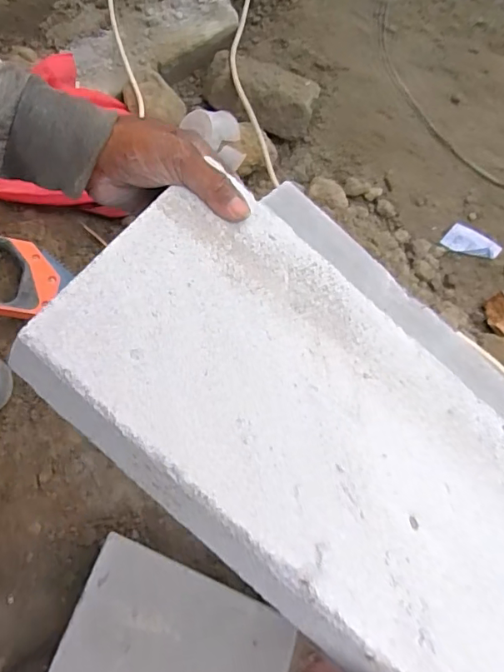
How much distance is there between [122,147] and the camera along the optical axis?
12.84 inches

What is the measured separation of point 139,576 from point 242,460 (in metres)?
0.274

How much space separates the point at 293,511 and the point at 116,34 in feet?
2.877

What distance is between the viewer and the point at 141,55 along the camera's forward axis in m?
0.848

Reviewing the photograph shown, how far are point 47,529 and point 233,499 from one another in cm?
36.0

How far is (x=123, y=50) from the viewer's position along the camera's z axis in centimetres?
84.1

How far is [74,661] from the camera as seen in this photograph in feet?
1.545

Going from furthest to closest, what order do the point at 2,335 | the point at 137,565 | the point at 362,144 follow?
the point at 362,144 → the point at 2,335 → the point at 137,565

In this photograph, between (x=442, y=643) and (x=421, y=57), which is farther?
(x=421, y=57)

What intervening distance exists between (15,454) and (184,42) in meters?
0.756

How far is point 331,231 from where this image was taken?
0.662 meters

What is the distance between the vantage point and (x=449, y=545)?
1.196ft

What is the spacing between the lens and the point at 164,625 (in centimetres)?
49.3

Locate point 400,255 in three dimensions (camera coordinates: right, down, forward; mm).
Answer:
(230, -136, 869)

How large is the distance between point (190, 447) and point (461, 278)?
0.711 metres

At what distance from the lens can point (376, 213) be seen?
0.904 m

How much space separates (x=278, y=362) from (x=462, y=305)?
2.013 ft

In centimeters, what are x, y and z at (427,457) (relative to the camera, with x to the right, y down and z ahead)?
(11.3, 7.9, 37.9)

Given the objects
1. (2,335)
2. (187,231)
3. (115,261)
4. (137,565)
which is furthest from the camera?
(2,335)

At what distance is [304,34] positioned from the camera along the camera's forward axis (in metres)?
0.965

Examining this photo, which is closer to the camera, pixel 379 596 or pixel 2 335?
pixel 379 596

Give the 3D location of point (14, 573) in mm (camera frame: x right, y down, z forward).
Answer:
(-263, 258, 545)

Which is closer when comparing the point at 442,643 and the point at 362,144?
the point at 442,643
